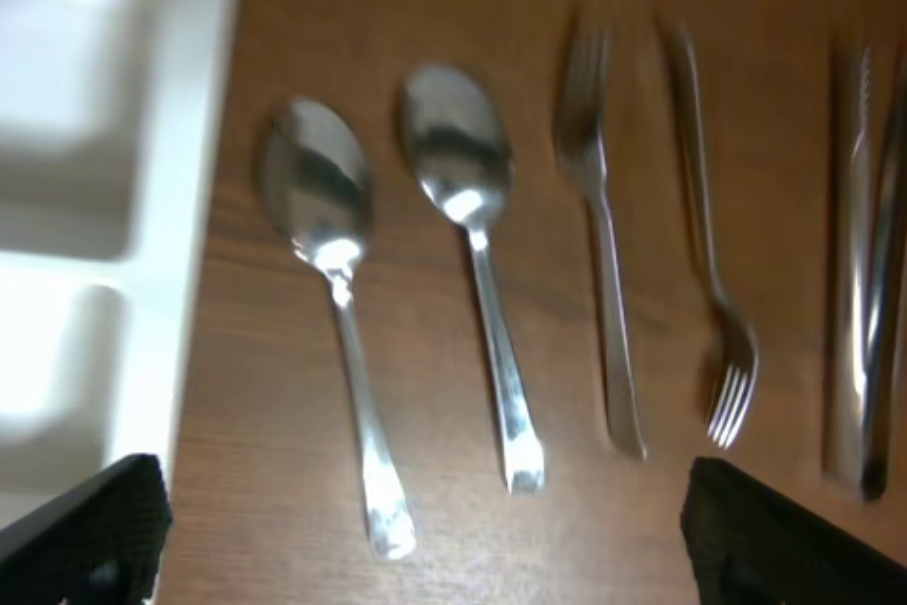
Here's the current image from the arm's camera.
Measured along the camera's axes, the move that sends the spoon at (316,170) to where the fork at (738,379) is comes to 0.19 m right, 0.09 m down and 0.06 m forward.
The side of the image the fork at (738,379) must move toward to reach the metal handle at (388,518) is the left.
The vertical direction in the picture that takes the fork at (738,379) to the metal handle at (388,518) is down.
